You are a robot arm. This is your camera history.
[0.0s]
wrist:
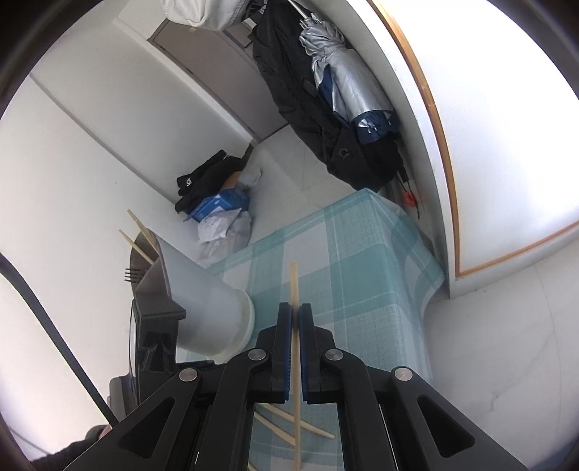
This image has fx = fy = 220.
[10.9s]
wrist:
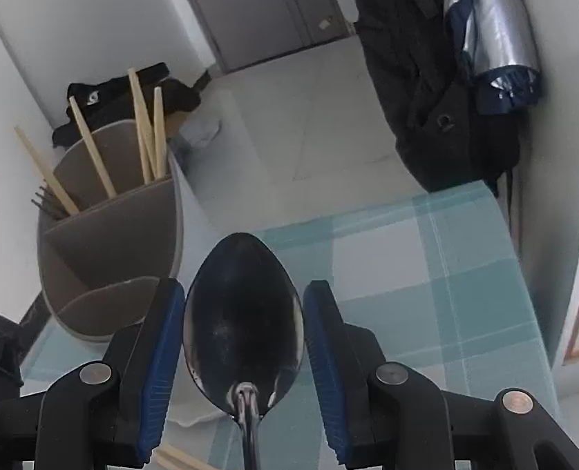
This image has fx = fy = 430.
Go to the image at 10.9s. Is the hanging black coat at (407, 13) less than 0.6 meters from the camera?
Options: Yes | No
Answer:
Yes
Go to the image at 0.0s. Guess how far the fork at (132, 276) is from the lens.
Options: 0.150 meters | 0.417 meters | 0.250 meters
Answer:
0.250 meters
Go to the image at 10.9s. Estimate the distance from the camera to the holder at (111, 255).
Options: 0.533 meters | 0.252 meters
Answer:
0.252 meters
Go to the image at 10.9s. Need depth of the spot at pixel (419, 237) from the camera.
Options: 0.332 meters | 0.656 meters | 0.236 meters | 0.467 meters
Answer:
0.332 meters
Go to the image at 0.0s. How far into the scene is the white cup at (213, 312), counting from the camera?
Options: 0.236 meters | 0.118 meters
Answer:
0.236 meters
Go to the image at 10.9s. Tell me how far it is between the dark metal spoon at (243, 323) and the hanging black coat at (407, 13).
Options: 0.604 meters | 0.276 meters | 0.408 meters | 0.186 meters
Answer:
0.408 meters
